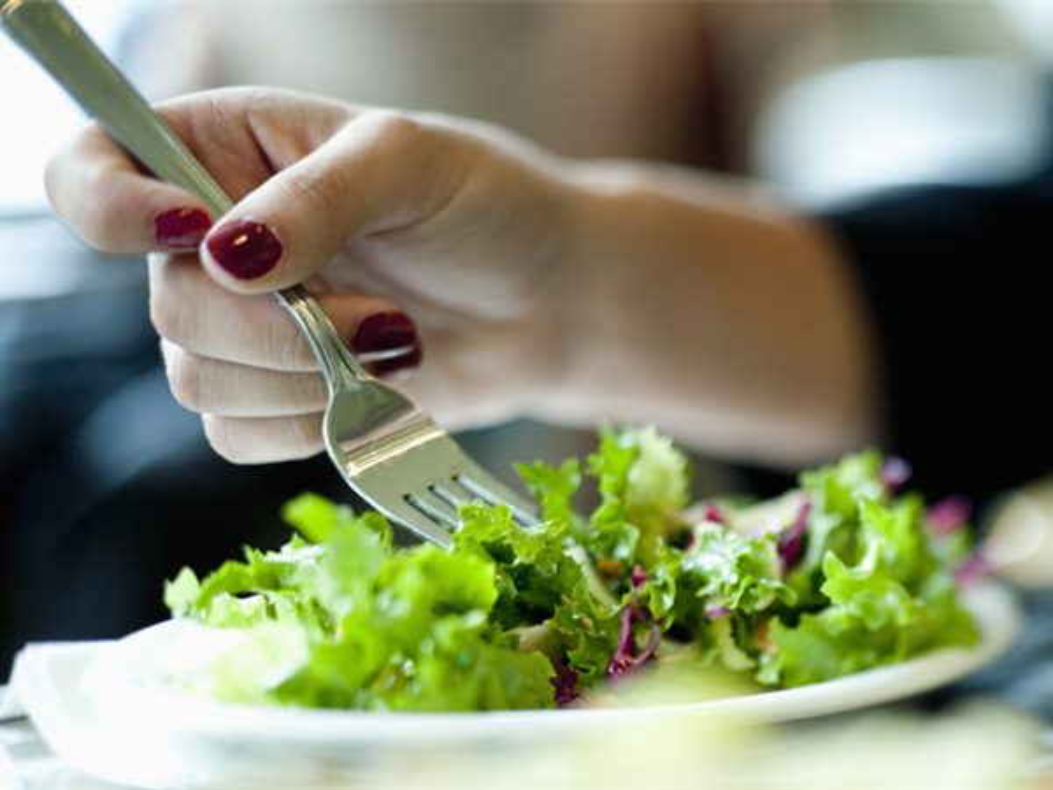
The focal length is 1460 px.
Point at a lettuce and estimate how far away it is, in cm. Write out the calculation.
Location: (587, 588)
Edges: (172, 610), (966, 553)
Apparent size = √((966 − 172)² + (610 − 553)²) = 796 px
Actual size ≈ 20.0 cm
Depth = focal length × actual size ÷ apparent size = 1460 × 20.0 ÷ 796 = 36.7 cm
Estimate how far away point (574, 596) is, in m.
0.356
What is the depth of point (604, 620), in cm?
35.9
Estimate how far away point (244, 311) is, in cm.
38.8
